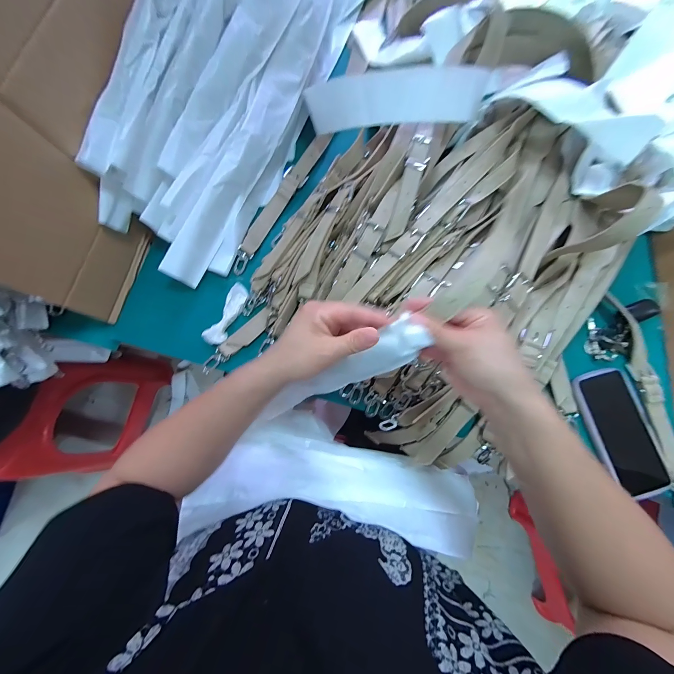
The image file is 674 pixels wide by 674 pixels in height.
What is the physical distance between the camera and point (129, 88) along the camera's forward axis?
34.9 centimetres

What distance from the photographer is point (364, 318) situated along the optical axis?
0.850ft

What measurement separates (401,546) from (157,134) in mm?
558

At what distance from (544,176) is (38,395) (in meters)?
1.139

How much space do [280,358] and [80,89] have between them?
40.6 centimetres

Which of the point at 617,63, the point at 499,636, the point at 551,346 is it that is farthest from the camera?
the point at 617,63

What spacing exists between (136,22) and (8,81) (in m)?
0.157

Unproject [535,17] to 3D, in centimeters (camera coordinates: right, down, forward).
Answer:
(29.6, -47.4, 42.5)

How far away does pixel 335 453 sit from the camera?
427 mm

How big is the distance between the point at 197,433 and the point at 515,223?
0.510 metres

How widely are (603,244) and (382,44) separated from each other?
56.4cm

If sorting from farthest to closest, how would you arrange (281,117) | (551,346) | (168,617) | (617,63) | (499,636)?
(617,63) → (281,117) → (551,346) → (499,636) → (168,617)

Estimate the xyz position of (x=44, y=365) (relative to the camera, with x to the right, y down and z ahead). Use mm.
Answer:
(-482, 48, 471)

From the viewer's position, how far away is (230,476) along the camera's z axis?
40.1 cm

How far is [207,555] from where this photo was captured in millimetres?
225

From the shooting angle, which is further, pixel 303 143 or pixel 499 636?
pixel 303 143

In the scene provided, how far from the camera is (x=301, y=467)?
393 millimetres

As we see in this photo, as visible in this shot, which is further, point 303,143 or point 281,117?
point 303,143

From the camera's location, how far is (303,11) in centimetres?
44.1

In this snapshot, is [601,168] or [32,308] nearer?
[32,308]

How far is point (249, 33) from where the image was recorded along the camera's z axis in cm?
39.9

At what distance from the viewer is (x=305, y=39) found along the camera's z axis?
0.454 metres

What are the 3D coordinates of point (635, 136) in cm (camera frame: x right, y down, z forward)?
(42.3, -28.4, 40.6)
